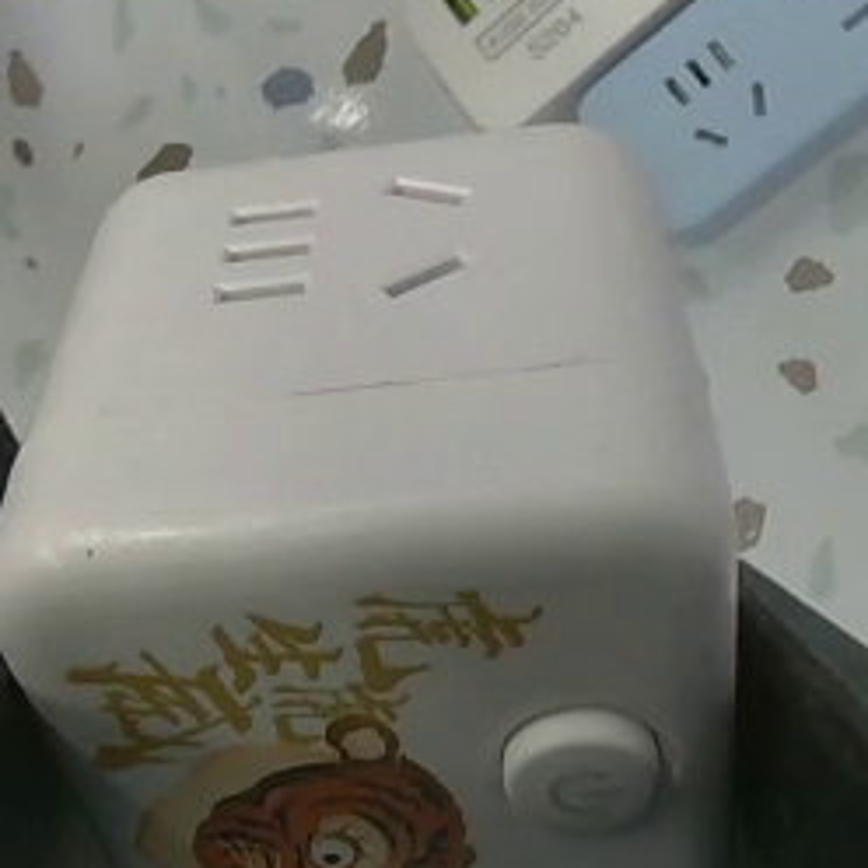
spatial distance the white cube socket located at (365, 551) to the round power button located at (582, 771) (millimetres): 28
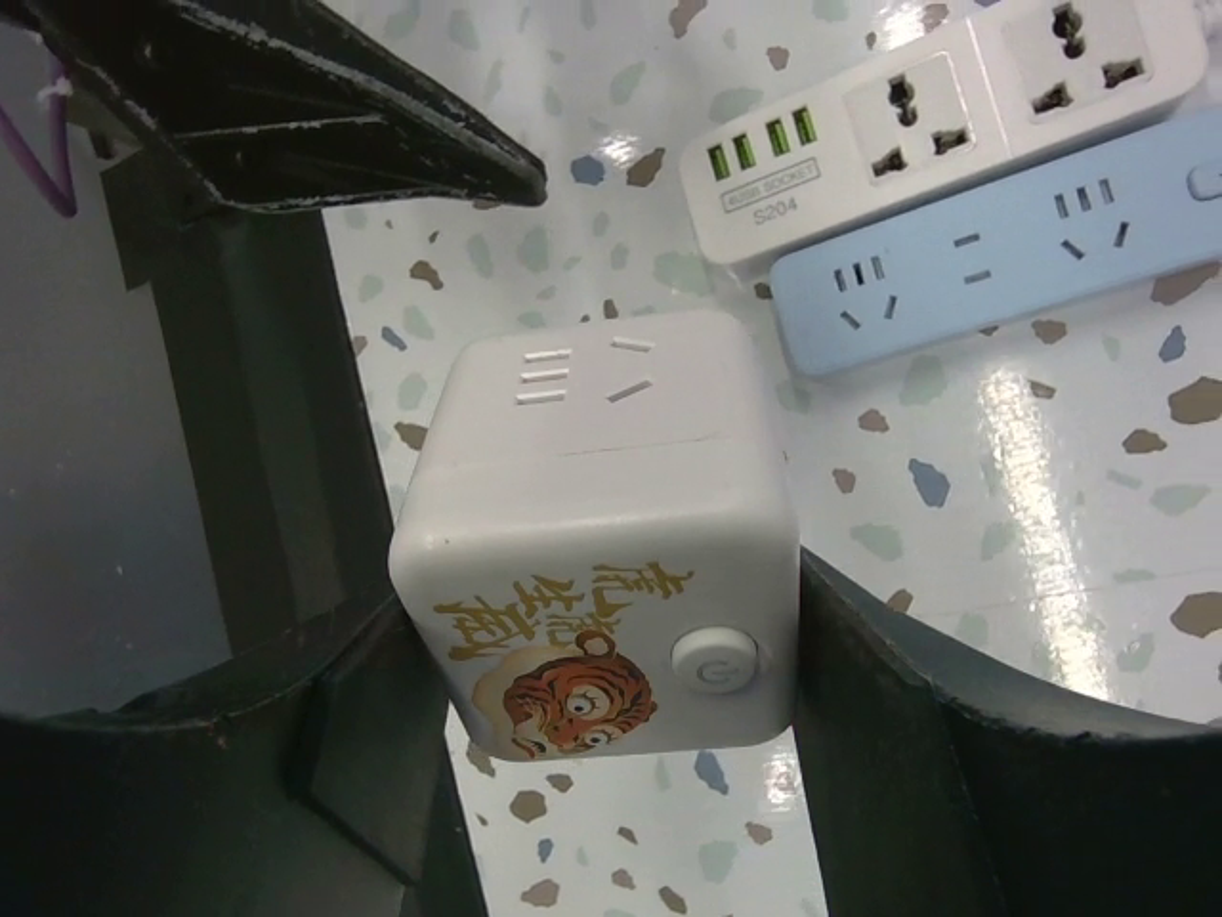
spatial distance the blue power strip located at (1127, 211) to the white cube socket located at (596, 545) (millimetres): 224
